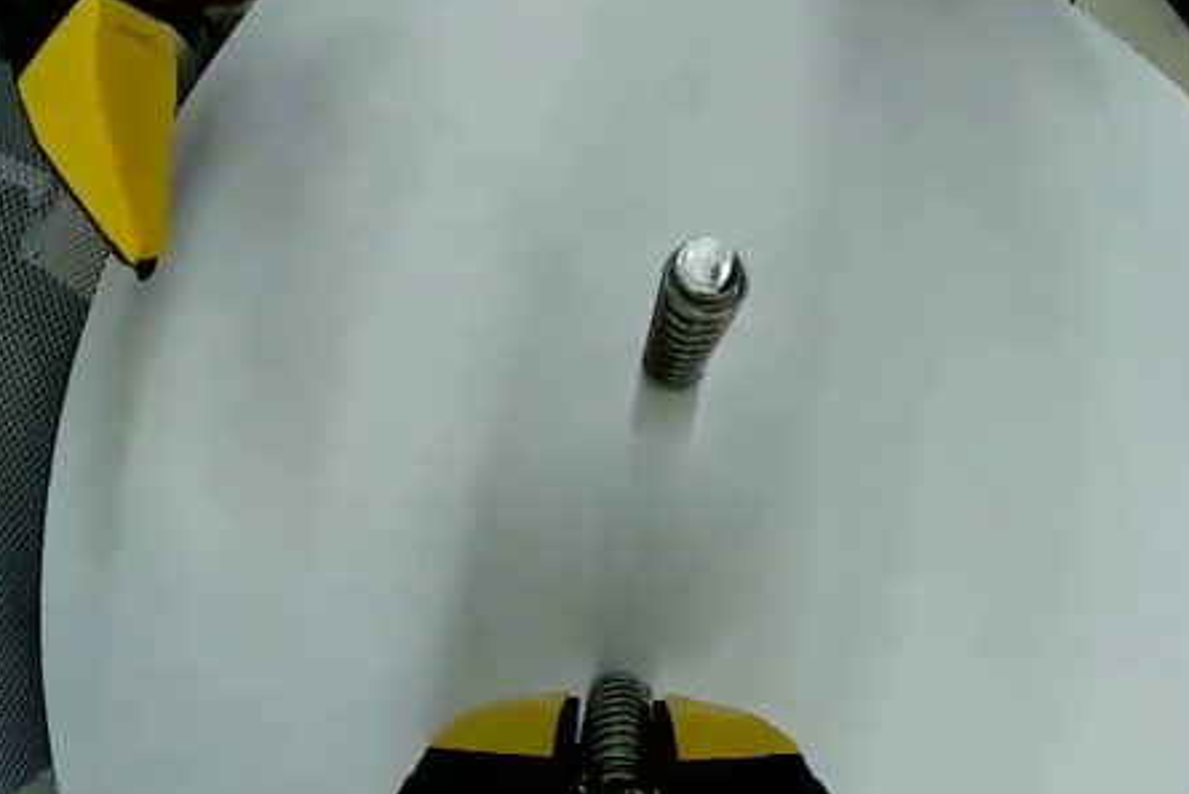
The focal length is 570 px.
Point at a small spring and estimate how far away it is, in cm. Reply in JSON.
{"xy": [704, 282], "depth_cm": 9.2}
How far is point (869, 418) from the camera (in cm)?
14.6
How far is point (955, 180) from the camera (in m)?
0.156
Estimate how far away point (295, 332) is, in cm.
15.1
